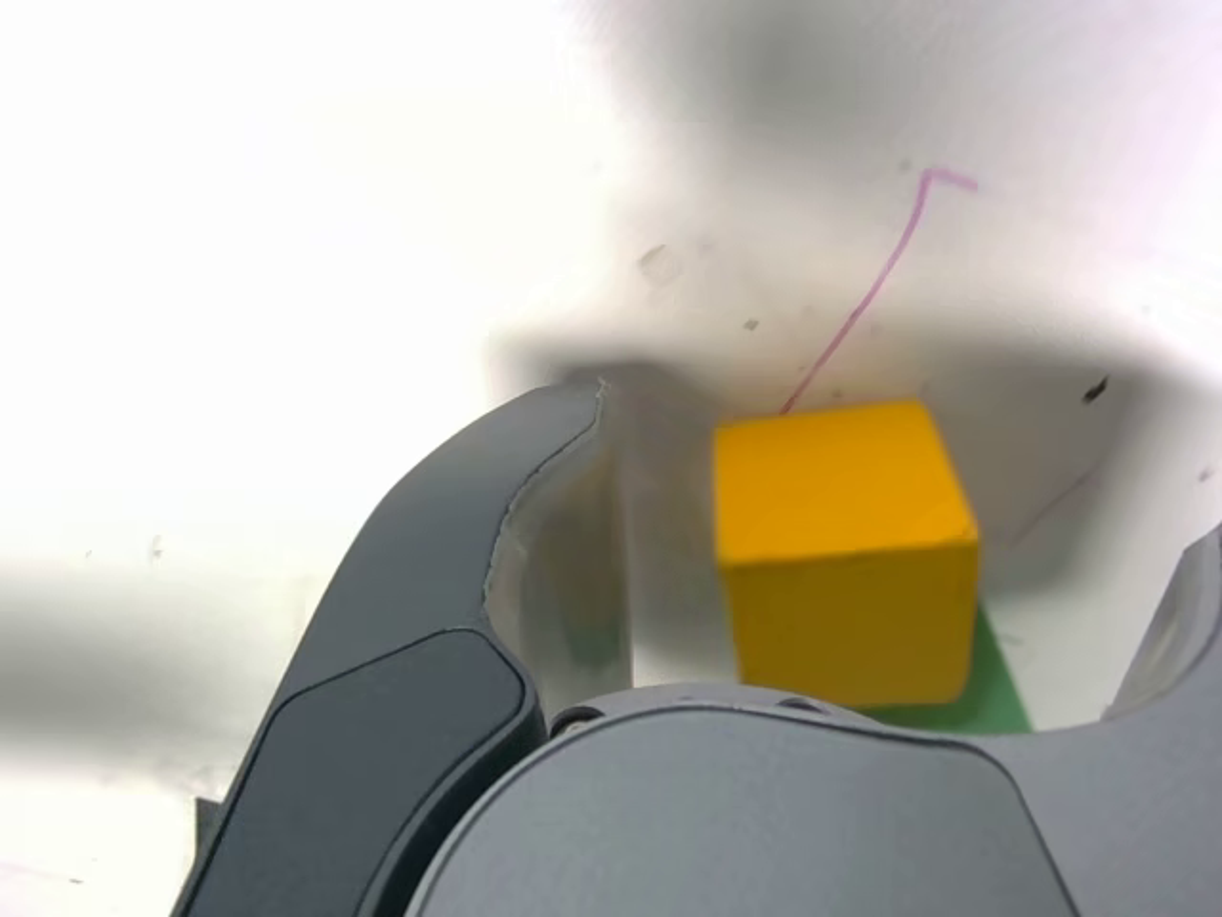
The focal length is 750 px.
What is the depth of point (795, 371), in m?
0.143
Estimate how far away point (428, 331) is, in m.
0.145
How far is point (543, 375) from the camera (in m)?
0.149
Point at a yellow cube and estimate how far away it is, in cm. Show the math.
Pixel: (846, 526)
Edge pixels: (718, 562), (976, 549)
Span in pixels = sqrt((976 - 718)**2 + (562 - 549)**2) = 258 px
Physical span ~ 3.9 cm
Depth = focal length * physical span / span in pixels = 750 * 3.9 / 258 = 11.3 cm
